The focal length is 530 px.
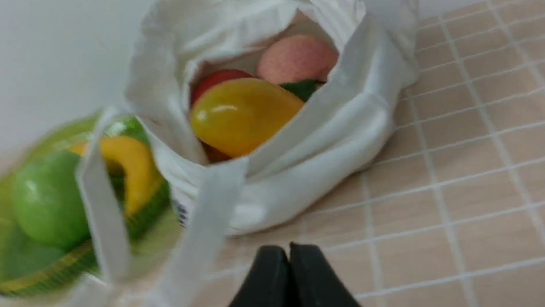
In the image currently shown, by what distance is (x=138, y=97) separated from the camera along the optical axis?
1.401 ft

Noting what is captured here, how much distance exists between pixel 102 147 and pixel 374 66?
264 millimetres

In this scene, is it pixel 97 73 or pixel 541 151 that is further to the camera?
pixel 97 73

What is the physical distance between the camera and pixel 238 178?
13.23 inches

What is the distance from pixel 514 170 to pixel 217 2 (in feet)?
0.94

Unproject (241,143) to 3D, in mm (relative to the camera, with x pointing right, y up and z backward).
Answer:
(-23, 7, -389)

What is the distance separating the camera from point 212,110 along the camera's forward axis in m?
0.39

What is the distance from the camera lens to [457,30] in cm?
55.6

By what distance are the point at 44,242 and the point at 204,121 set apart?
18.0 cm

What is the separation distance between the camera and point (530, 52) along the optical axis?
48.3cm

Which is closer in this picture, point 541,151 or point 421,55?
point 541,151

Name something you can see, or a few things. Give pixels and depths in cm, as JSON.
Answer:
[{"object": "bag", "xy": [335, 132], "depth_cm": 35.9}, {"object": "mango", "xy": [241, 114], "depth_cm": 38.3}]

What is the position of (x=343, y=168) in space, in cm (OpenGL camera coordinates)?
(4.9, -1.0, -36.6)

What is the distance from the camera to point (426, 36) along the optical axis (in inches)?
22.30

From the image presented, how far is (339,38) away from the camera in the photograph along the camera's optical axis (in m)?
0.42

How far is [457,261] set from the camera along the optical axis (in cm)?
11.1
